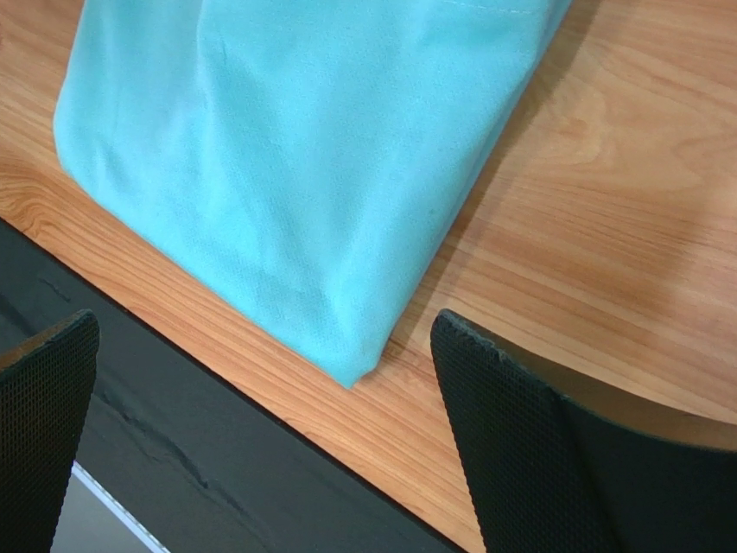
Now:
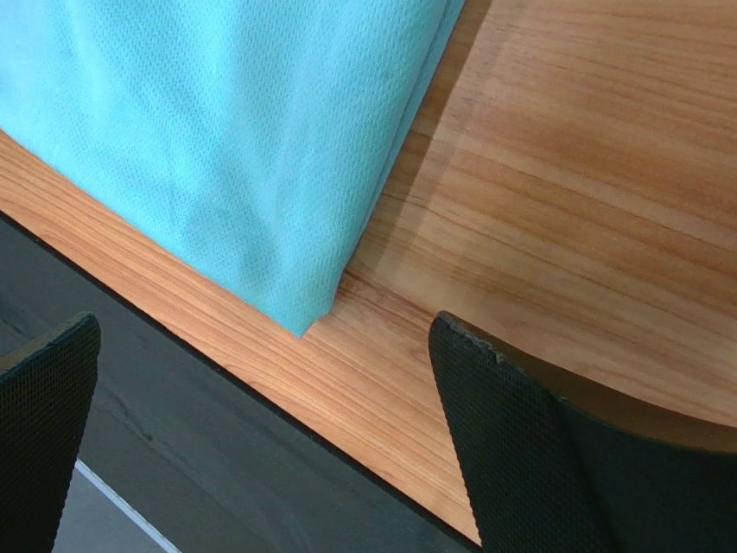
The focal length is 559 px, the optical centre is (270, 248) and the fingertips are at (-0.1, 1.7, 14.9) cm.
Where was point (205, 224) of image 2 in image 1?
[284, 300]
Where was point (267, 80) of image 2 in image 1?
[346, 206]
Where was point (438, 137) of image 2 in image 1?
[460, 248]
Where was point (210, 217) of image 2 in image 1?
[288, 296]
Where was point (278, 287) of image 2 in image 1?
[337, 349]
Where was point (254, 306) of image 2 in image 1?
[316, 366]
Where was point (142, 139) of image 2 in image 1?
[243, 236]
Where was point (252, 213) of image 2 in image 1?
[322, 295]
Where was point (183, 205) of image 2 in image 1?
[268, 285]
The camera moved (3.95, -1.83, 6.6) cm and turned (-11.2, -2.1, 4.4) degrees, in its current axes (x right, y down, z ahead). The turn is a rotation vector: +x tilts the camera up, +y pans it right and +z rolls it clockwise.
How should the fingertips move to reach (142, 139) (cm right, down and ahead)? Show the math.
Same point in image 1: (243, 236)
Lens distortion: small
With the camera's turn undone = (243, 236) rotated by (11.2, 2.1, -4.4) degrees = (258, 126)
Disparity in x = 258 - 142 = 116 px
Pixels from centre = 258 - 270 = -12 px
Depth = (focal length * move right - pixels from centre * move ahead) / disparity = (559 * 3.95 - (-12) * 6.6) / 116 = (2208.05 - (-79.2)) / 116 = 2287.25 / 116 = 19.7 cm
Right of the camera = (x - centre x) * depth / focal length = (142 - 270) * 19.7 / 559 = -4.5 cm
Down from the camera = (y - centre y) * depth / focal length = (139 - 248) * 19.7 / 559 = -3.8 cm
From the fingertips = (right, down, depth) - fingertips = (-4.5, -3.8, 19.7) - (-0.1, 1.7, 14.9) = (-4.4, -5.5, 4.8) cm
If I closed now, would that point be between the fingertips? no
